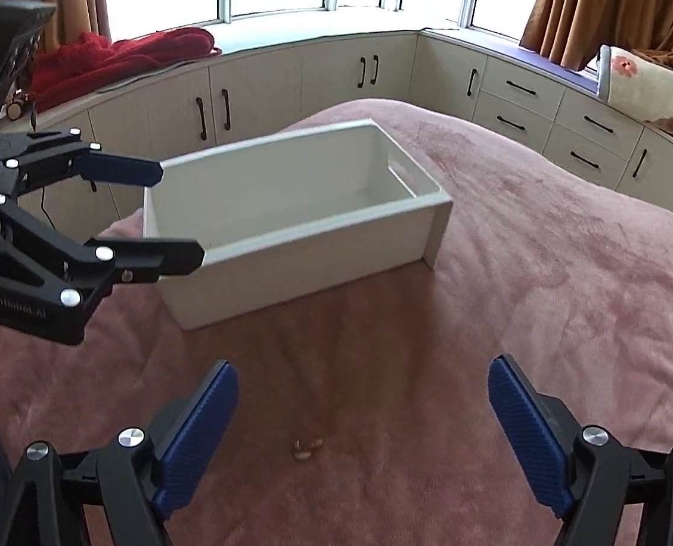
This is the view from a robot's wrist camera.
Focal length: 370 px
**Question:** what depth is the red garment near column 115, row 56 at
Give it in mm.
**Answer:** Measured from the camera, the red garment near column 115, row 56 is 696 millimeters away.

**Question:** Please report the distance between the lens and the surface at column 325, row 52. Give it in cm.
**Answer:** The z-distance from the camera to the surface at column 325, row 52 is 110.2 centimeters.

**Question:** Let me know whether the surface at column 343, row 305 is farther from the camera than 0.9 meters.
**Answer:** no

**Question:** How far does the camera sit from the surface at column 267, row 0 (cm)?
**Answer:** Along the camera's viewing axis, the surface at column 267, row 0 is 142.6 centimeters out.

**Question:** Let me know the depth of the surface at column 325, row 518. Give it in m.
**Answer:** From where the picture was taken, the surface at column 325, row 518 is about 0.238 meters away.

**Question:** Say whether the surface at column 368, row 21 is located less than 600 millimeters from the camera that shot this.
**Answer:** no

